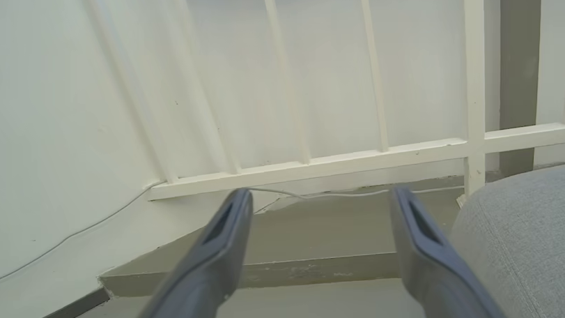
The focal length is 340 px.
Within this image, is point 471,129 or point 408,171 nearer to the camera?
point 471,129

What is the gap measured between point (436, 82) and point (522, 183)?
1.980 ft

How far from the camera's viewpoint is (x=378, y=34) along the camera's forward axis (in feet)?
3.049

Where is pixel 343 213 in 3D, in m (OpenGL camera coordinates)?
(0.172, -0.153, -0.944)

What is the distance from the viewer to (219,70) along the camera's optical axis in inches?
41.19

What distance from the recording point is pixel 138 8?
2.915 feet

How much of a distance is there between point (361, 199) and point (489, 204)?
58.4cm

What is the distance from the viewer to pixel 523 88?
0.864 m

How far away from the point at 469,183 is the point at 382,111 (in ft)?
0.913

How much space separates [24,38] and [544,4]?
1.213m

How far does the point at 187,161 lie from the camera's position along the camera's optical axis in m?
1.022

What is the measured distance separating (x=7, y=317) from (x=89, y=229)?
0.933ft

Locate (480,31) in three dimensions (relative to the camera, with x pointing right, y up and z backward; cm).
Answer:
(40.0, 25.8, -66.1)

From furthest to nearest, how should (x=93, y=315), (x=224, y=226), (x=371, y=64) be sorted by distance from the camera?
(x=93, y=315) > (x=371, y=64) > (x=224, y=226)

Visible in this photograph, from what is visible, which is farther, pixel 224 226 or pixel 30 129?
pixel 30 129

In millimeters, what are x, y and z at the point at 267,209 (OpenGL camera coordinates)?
(-47, -162, -1083)

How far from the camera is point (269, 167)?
2.939 ft

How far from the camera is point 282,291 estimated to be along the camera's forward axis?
821mm

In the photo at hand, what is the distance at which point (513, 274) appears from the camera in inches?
12.22

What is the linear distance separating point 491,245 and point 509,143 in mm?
480

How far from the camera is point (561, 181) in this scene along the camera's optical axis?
0.377 metres

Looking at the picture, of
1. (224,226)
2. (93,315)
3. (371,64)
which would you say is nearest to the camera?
(224,226)

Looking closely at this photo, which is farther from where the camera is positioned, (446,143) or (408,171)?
(408,171)
